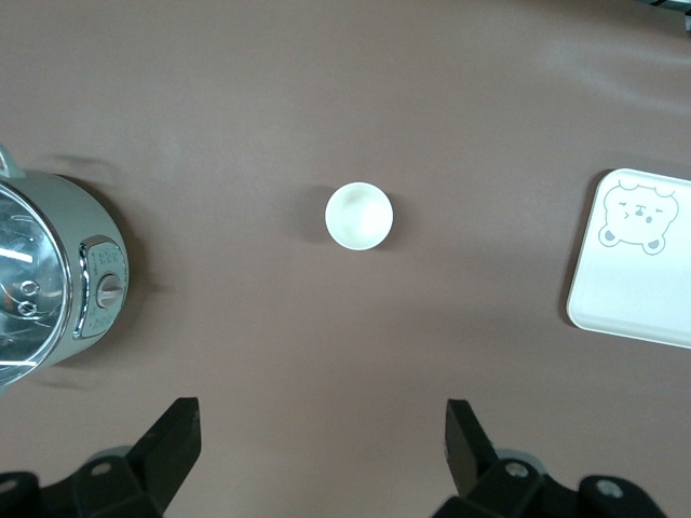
Operator: In this picture, how far from the camera is point [476, 202], in mm?
Robot: 561 mm.
Operator: How far is point [476, 202] located from point [623, 44], in mm?
Robot: 271 mm.
Operator: Looking at this photo, what's the depth of point [292, 82], in mm?
Robot: 541 mm.
